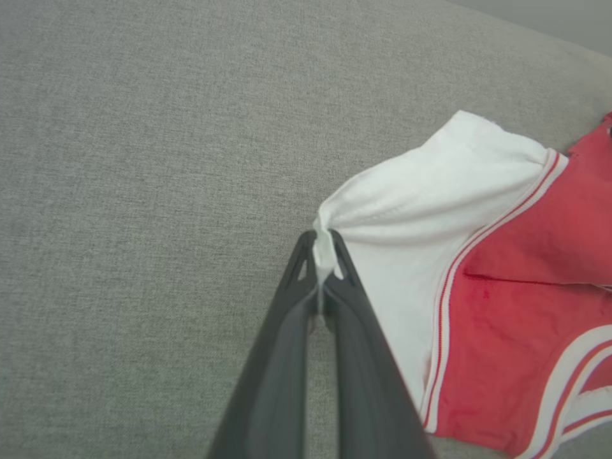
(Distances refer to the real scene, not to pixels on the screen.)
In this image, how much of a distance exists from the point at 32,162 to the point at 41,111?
3.3 centimetres

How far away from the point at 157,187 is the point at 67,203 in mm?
42

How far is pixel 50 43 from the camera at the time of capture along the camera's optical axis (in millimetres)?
184

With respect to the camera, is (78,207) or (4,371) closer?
(4,371)

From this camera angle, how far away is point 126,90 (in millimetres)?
181

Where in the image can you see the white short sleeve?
[429, 185]

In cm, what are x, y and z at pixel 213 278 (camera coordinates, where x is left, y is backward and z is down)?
(4.6, -15.5, 2.4)

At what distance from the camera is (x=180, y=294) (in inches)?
5.87

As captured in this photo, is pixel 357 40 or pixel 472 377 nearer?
pixel 472 377

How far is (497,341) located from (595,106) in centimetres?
29.4

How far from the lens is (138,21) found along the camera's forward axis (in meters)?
0.205

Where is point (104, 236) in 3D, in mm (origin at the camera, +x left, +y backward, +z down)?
(97, -150, 3)

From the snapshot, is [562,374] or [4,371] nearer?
[4,371]

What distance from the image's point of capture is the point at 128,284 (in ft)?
0.478

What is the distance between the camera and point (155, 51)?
0.197 m

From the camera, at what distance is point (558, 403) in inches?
6.91

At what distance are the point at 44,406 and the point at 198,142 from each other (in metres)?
0.142

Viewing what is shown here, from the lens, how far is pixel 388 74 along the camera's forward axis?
23.8cm
